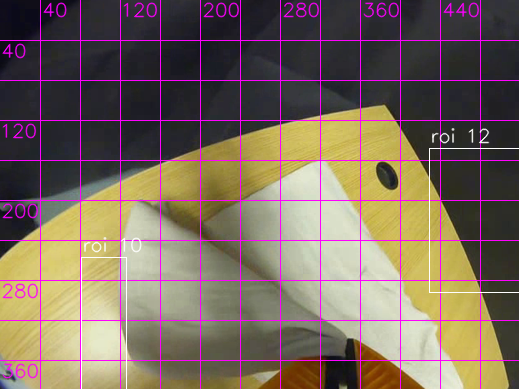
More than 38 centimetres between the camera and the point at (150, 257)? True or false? false
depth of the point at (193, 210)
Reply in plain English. The camera is 29.5 centimetres from the point at (193, 210).
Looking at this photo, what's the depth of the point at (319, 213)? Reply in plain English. Estimated at 35.0 centimetres.
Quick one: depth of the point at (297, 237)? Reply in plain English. About 32.5 centimetres from the camera.
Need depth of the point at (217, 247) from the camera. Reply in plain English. About 28.2 centimetres from the camera.
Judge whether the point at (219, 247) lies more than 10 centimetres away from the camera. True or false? true
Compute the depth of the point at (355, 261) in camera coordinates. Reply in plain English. About 33.7 centimetres from the camera.
